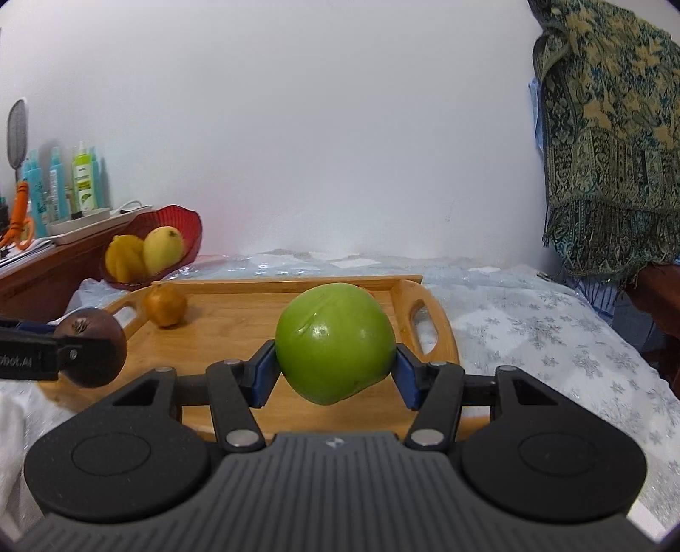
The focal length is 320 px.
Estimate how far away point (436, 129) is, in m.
0.563
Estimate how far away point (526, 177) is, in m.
0.560
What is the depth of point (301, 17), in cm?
51.0
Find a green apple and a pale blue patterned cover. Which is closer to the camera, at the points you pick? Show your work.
Green apple: at (336, 342), depth ≈ 11.2 cm
Pale blue patterned cover: at (531, 323), depth ≈ 31.6 cm
Depths: 11.2 < 31.6
Closer to the camera: green apple
